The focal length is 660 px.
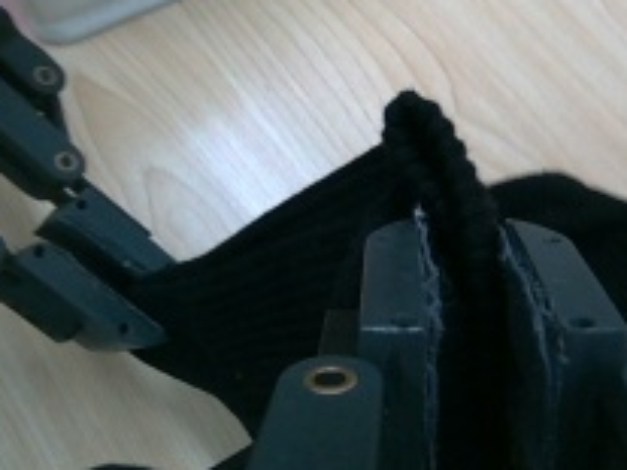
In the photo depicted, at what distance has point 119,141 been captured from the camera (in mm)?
270

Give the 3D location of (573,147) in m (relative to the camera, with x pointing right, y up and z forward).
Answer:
(0.111, 0.037, 0.267)

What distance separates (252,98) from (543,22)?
0.14 metres

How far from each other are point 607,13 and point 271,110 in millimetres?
171

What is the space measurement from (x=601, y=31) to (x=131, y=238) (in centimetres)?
23.8

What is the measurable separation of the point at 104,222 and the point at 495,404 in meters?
0.12

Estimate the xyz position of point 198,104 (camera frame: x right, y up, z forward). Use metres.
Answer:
(-0.046, 0.053, 0.279)

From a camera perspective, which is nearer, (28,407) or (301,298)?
(301,298)

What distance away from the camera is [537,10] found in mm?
304

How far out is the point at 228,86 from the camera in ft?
0.93

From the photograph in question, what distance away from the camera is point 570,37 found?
0.30m

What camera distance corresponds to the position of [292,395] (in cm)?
6.8

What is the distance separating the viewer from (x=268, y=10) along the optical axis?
0.30 metres

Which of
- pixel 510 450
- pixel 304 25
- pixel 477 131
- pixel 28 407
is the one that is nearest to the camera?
pixel 510 450

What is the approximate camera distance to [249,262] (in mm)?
153

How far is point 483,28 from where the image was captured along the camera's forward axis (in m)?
0.30

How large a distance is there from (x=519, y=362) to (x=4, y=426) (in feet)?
0.62

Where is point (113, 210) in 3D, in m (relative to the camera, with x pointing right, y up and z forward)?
(-0.053, 0.007, 0.186)

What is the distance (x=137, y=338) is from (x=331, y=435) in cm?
12.1

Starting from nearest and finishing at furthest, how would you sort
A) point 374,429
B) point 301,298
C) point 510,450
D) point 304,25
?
point 374,429 < point 510,450 < point 301,298 < point 304,25

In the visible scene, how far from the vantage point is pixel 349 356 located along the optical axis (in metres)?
0.08

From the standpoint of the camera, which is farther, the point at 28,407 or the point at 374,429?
the point at 28,407

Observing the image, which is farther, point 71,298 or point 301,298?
point 71,298
